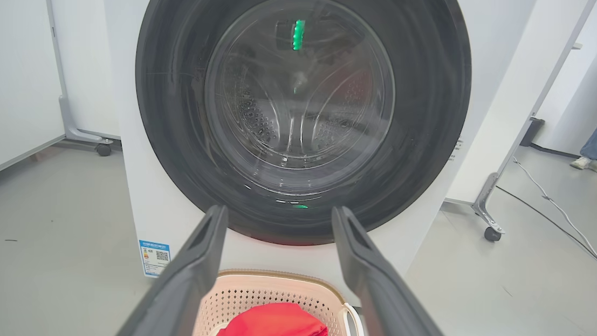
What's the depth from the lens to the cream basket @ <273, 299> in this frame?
around 50.1 cm
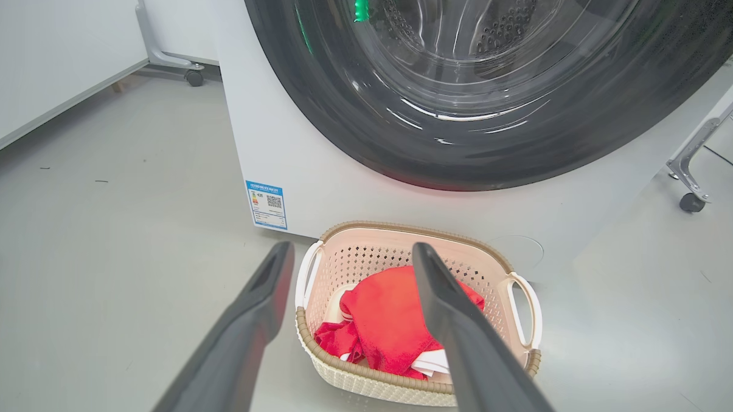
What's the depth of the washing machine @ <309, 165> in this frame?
around 43.9 cm
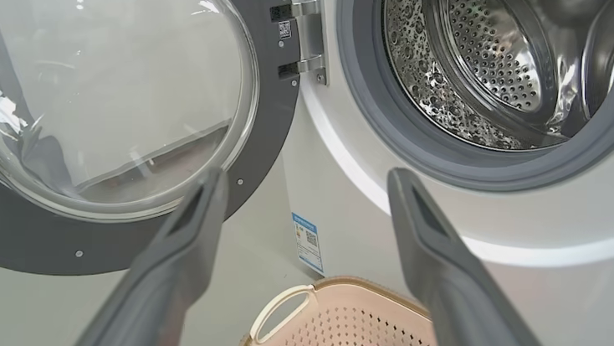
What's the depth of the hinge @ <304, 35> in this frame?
around 51.6 cm
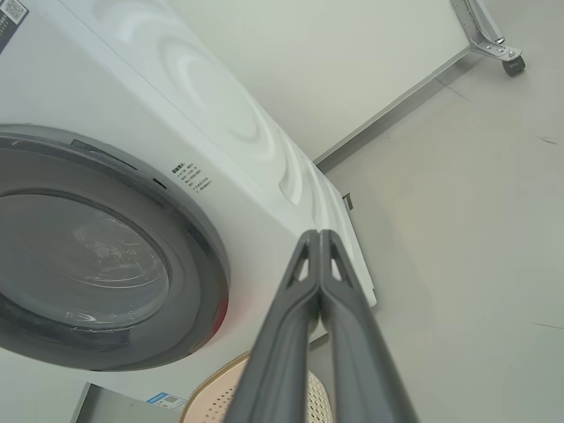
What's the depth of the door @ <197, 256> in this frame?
around 45.3 cm
